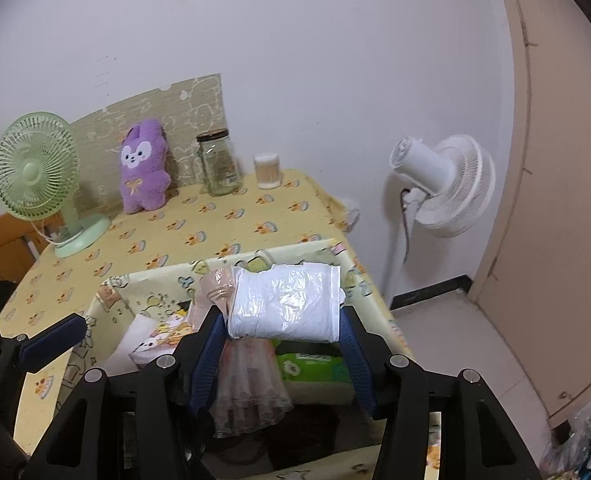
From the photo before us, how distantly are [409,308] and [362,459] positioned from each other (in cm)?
122.6

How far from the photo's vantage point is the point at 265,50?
0.492 meters

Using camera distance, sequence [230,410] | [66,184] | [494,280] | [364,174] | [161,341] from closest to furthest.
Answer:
[230,410] → [161,341] → [66,184] → [364,174] → [494,280]

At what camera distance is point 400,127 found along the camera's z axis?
2.156 ft

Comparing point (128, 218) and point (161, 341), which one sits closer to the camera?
point (161, 341)

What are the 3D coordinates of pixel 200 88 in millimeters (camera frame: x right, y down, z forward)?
(-224, -372, 512)

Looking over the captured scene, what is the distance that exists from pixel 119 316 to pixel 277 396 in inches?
5.78

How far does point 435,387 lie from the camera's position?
6.6 cm

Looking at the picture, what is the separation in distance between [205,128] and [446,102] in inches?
28.62

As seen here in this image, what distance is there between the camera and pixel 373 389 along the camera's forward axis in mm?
68

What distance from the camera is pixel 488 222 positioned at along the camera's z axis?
936 millimetres

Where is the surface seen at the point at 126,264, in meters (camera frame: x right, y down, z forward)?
(-0.280, 0.038, 0.354)

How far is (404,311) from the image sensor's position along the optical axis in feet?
3.695

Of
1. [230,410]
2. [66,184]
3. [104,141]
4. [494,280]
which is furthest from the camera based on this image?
[494,280]

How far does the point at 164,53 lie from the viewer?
0.436m

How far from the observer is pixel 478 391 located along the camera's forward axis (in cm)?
5.5

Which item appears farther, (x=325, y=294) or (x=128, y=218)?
(x=128, y=218)

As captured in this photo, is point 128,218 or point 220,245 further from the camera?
point 128,218

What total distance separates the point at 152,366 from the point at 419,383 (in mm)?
88

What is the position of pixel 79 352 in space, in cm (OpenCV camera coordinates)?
(-13.9, 7.2, 10.8)

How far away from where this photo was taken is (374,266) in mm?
927

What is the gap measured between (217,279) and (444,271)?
121.7 cm

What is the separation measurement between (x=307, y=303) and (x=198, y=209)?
445mm
